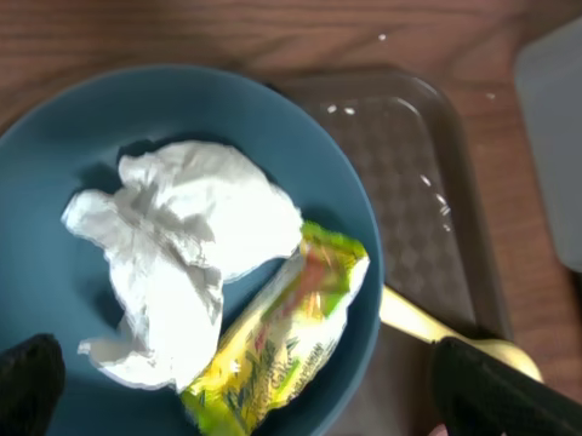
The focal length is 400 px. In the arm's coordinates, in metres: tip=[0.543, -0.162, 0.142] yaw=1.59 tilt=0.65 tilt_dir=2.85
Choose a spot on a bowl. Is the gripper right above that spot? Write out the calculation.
Bowl: at (26, 285)
Spot straight below the gripper: (196, 318)
Offset right in the picture ~ -0.082 m
Offset up in the picture ~ 0.015 m
Picture right, in the arm's axes = (cos(yaw), sin(yaw)) = (cos(1.59), sin(1.59)) = (-0.019, 1.000)
Picture up, in the arm's axes = (-sin(yaw), cos(yaw)) = (-1.000, -0.019)
Move = offset right * picture right + offset up * picture up = -0.082 * (-0.019, 1.000) + 0.015 * (-1.000, -0.019) = (-0.013, -0.082) m
Goal = tip + move = (0.543, -0.162) + (-0.013, -0.082) = (0.530, -0.244) m
Distance to move = sqrt((-0.013)**2 + (-0.082)**2) = 0.083 m
Lined up (within 0.02 m)? 0.083 >= 0.02, so no
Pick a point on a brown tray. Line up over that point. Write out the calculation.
Brown tray: at (389, 119)
Spot straight below the gripper: (196, 318)
Offset right in the picture ~ 0.134 m
Offset up in the picture ~ 0.130 m
Picture right, in the arm's axes = (cos(yaw), sin(yaw)) = (cos(1.59), sin(1.59)) = (-0.019, 1.000)
Picture up, in the arm's axes = (-sin(yaw), cos(yaw)) = (-1.000, -0.019)
Move = offset right * picture right + offset up * picture up = 0.134 * (-0.019, 1.000) + 0.130 * (-1.000, -0.019) = (-0.133, 0.132) m
Goal = tip + move = (0.543, -0.162) + (-0.133, 0.132) = (0.410, -0.030) m
Distance to move = sqrt((-0.133)**2 + 0.132**2) = 0.187 m
Lined up to begin with (within 0.02 m)? 0.187 >= 0.02, so no
